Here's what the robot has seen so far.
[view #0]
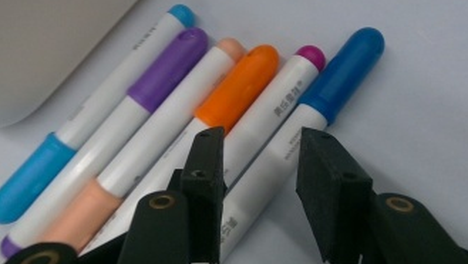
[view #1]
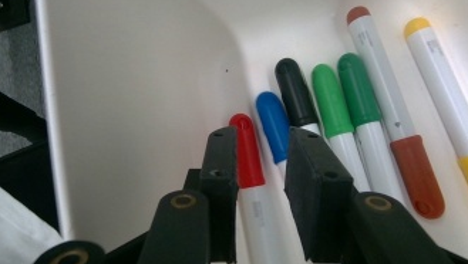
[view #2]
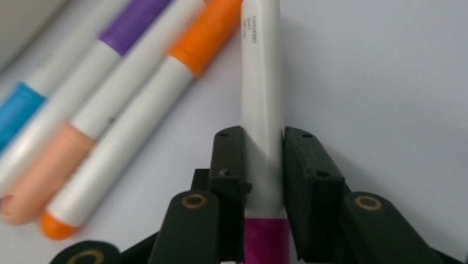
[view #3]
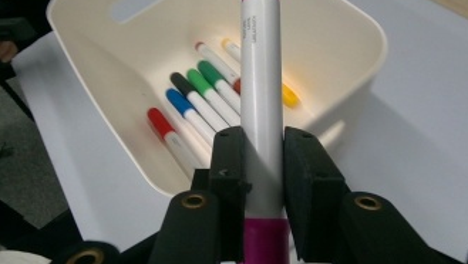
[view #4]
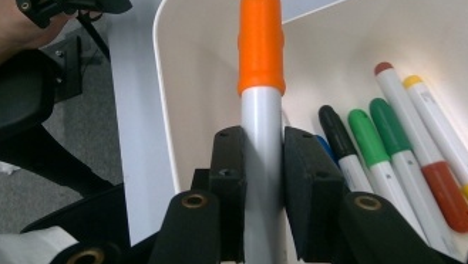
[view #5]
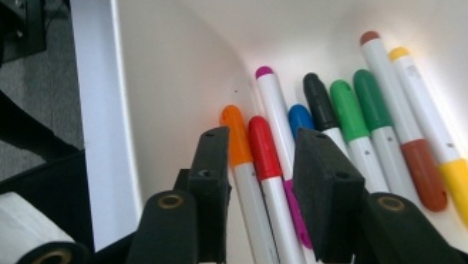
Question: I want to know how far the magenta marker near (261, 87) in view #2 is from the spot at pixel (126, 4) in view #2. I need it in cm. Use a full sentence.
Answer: The spot at pixel (126, 4) in view #2 lies at a distance from the magenta marker near (261, 87) in view #2 of about 9.0 cm.

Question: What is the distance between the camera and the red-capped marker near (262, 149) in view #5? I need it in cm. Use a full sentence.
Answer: Seen from the camera, the red-capped marker near (262, 149) in view #5 lies at a depth of 21.7 cm.

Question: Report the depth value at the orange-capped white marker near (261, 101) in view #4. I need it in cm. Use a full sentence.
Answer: The orange-capped white marker near (261, 101) in view #4 sits 9.9 cm from the camera.

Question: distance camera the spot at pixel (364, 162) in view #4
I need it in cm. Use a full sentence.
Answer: The estimated depth of the spot at pixel (364, 162) in view #4 from the camera is 22.8 cm.

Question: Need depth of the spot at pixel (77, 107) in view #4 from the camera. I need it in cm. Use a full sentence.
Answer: The range from the camera to the spot at pixel (77, 107) in view #4 is 124.7 cm.

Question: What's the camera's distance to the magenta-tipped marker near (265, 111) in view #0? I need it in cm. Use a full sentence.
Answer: Along the camera's viewing axis, the magenta-tipped marker near (265, 111) in view #0 is 13.2 cm out.

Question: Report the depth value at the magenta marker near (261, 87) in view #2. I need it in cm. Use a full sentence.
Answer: Seen from the camera, the magenta marker near (261, 87) in view #2 lies at a depth of 10.1 cm.

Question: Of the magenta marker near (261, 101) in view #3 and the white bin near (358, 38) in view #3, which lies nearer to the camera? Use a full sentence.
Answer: In the comparison between the magenta marker near (261, 101) in view #3 and the white bin near (358, 38) in view #3, the closer to the camera is the magenta marker.

